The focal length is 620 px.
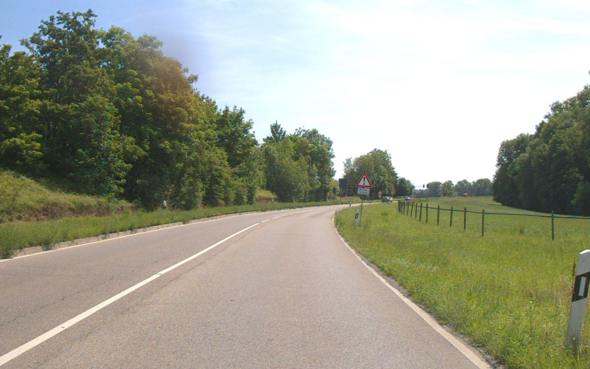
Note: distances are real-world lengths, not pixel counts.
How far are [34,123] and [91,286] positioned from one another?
88.3ft

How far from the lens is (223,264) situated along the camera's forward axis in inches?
519

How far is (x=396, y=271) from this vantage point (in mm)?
12027

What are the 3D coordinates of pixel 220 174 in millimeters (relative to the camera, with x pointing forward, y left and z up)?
(58803, 7148, 857)

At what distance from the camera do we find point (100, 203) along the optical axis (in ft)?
109

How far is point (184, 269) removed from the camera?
476 inches

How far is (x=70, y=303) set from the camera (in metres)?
8.16

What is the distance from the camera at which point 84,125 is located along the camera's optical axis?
34776mm

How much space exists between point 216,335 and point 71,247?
35.7 ft

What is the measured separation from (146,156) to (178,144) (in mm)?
4556

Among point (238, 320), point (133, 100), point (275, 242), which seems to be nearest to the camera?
point (238, 320)

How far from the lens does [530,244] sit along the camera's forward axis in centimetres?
2259

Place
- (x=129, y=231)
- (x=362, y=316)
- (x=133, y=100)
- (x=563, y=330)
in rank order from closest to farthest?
(x=563, y=330) → (x=362, y=316) → (x=129, y=231) → (x=133, y=100)

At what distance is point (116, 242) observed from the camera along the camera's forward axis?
17.9 meters

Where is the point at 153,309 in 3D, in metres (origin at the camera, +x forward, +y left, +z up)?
(7.81, 1.81, -1.52)

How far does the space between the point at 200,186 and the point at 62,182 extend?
16.3 metres

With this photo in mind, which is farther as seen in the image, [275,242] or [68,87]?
[68,87]

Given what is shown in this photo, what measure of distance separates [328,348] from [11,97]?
3050cm

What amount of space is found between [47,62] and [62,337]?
35459 mm

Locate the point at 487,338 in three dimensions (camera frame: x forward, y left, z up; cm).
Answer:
(656, -204, -155)

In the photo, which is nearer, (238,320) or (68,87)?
(238,320)

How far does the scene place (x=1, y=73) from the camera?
33.1 metres
